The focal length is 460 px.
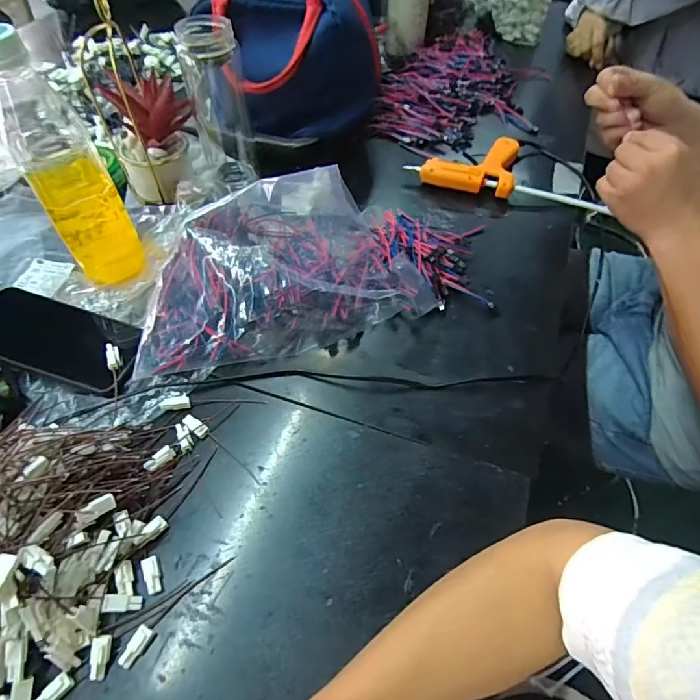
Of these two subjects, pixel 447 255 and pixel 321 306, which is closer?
pixel 321 306

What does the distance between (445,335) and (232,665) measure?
0.33 m

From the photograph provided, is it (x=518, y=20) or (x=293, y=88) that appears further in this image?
(x=518, y=20)

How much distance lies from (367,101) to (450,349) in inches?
15.74

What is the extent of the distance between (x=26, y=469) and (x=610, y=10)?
1193mm

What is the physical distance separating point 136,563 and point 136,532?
0.071 ft

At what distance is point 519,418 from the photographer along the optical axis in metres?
0.41

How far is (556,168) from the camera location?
0.66 meters

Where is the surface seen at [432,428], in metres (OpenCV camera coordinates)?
(0.072, 0.069, 0.401)

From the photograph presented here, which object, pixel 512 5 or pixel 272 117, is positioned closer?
pixel 272 117

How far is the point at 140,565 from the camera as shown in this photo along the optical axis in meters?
0.33

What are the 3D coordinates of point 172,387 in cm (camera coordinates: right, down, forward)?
(-16.7, 3.6, 42.9)

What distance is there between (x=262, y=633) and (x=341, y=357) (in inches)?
9.68

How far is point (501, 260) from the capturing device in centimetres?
53.9

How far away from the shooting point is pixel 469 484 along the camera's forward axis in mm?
372

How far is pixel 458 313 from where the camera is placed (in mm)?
483

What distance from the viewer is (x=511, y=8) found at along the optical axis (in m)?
0.92

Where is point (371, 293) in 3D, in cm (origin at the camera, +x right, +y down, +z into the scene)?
(2.1, -5.6, 46.3)

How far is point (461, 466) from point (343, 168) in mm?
484

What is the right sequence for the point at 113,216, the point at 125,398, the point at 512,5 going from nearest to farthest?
the point at 125,398
the point at 113,216
the point at 512,5

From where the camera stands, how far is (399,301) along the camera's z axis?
470 mm

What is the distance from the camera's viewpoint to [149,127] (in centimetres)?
55.5

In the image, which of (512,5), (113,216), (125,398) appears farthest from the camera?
(512,5)
